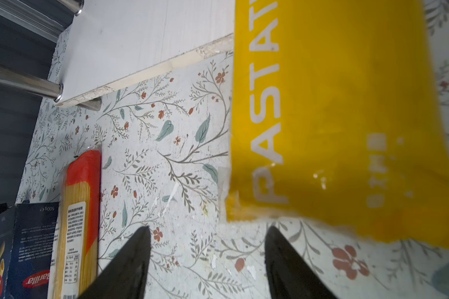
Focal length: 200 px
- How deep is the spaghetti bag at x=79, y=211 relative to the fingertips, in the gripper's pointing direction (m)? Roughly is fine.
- 0.14 metres
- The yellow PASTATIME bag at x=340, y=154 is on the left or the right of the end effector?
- right
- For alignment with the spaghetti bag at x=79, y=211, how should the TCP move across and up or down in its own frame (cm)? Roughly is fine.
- left 18 centimetres, down 14 centimetres
